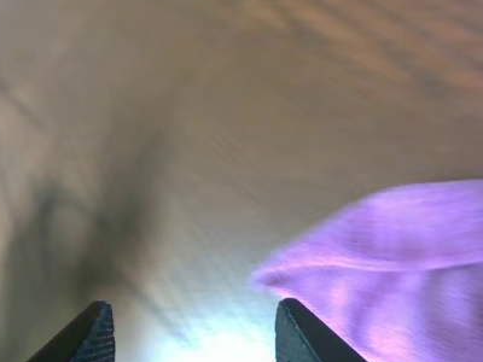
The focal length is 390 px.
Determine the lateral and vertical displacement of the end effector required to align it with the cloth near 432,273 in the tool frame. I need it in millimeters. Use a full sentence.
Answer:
To line the gripper up with the cloth near 432,273 in its own frame, it should move 104mm to the right and 32mm down.
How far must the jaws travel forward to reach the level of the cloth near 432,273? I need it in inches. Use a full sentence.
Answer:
Along where the gripper points, the separation between its tips and the cloth near 432,273 is 2.6in.
